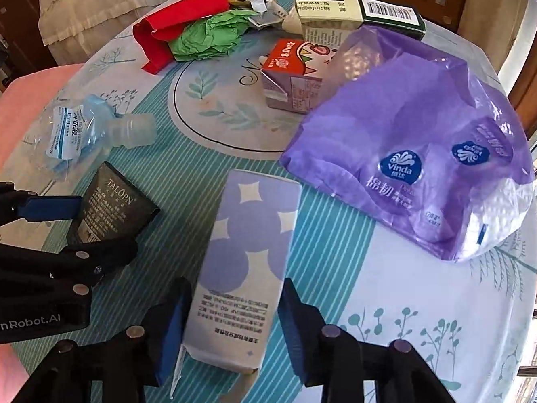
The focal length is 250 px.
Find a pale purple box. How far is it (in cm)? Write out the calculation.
Position in the image: (245, 261)
Edge pixels: (195, 285), (277, 306)
Apparent span = sqrt((277 - 195)**2 + (306 - 285)**2) = 85 px
True span ~ 3.5 cm
Distance = focal length * true span / apparent span = 250 * 3.5 / 85 = 10.3 cm
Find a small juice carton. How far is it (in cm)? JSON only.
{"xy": [293, 80], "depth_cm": 14.3}
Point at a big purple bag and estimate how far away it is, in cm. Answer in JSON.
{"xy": [414, 164], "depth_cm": 10.3}
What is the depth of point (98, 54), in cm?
32.4
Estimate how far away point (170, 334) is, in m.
0.079
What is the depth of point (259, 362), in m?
0.088
